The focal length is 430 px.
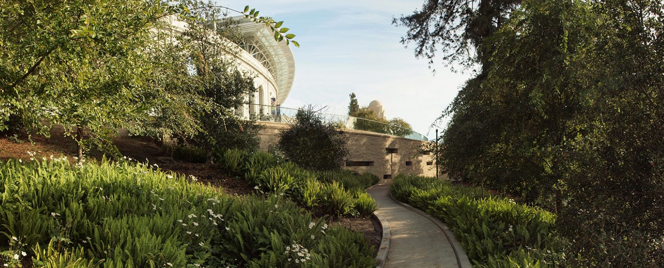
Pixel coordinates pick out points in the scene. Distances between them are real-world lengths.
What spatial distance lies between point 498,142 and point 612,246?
22.8 feet

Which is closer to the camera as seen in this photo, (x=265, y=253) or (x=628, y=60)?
(x=628, y=60)

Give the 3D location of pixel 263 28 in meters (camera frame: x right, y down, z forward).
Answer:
(-6.99, -10.80, 43.71)

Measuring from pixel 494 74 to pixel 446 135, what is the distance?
433 cm

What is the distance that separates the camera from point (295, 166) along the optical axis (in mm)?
14437

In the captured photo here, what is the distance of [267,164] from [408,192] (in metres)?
5.56

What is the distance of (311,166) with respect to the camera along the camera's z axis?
63.0 feet

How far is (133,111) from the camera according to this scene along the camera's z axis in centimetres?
607

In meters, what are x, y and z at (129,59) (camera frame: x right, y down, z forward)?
(-2.47, -0.91, 5.19)

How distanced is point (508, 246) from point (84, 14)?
24.8ft

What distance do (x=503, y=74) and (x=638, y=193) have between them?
21.6 feet

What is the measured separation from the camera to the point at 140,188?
7834 millimetres

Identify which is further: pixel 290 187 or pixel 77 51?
pixel 290 187

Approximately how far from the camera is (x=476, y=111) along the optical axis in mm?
14410

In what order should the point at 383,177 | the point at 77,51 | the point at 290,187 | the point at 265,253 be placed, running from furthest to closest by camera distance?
the point at 383,177 → the point at 290,187 → the point at 265,253 → the point at 77,51

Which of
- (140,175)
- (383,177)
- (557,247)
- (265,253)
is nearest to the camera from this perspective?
(557,247)

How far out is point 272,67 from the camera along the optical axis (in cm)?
5687

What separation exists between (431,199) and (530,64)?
17.1ft

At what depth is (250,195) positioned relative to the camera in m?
11.2

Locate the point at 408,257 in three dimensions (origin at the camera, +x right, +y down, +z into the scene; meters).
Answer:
(1.44, 2.33, 8.04)

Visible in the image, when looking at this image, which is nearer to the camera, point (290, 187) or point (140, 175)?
point (140, 175)

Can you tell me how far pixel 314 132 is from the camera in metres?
19.5

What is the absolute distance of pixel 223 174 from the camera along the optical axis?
1326 centimetres
